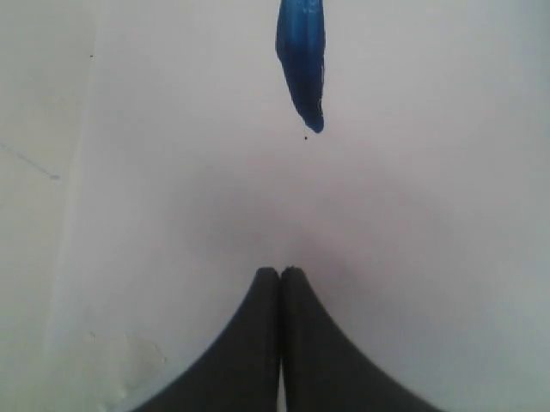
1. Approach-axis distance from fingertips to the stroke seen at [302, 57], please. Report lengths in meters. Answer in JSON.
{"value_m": 0.071}
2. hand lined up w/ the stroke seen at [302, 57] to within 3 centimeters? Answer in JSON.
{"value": false}
